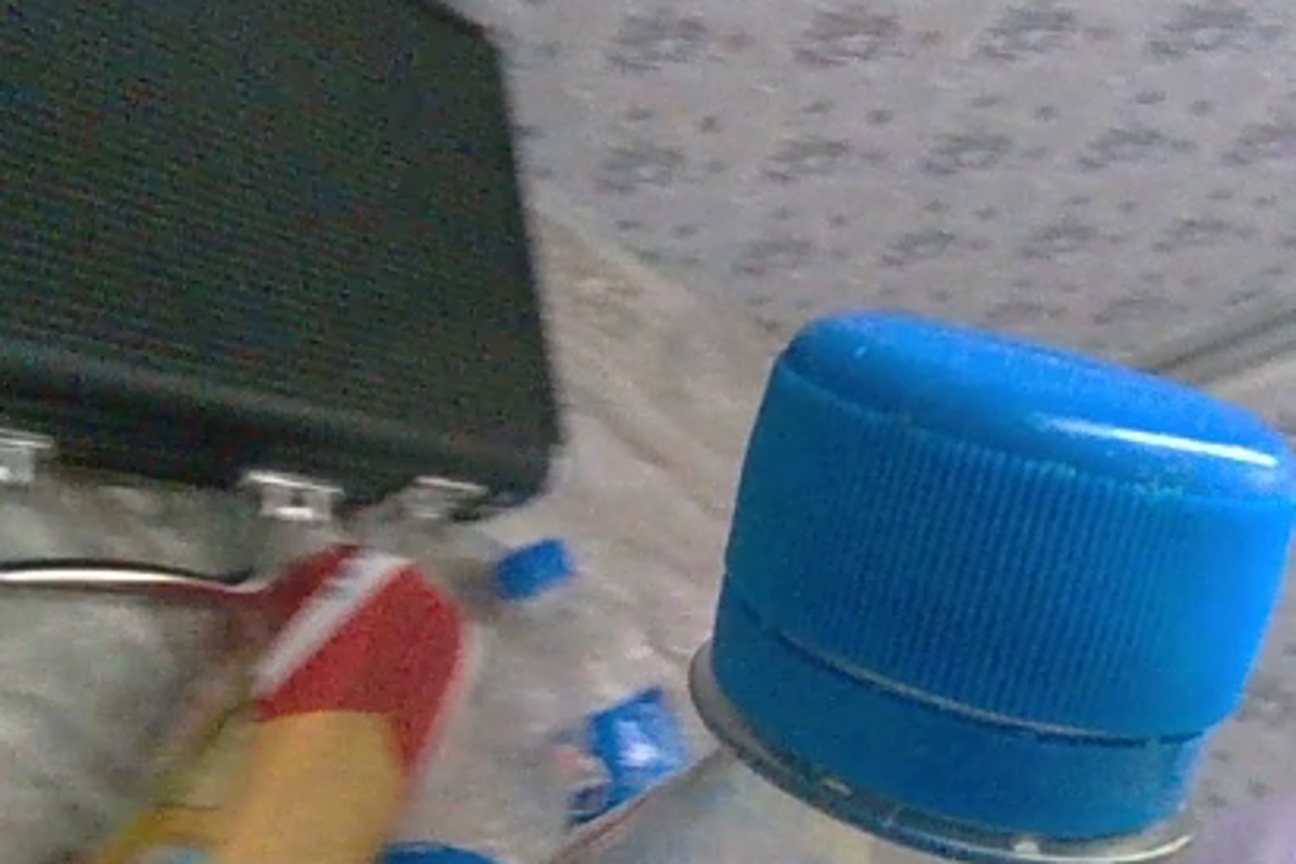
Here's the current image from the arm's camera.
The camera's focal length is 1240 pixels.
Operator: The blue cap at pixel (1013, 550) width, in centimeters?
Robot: ~2.8 cm
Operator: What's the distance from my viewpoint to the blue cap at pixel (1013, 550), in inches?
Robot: ~2.3 in
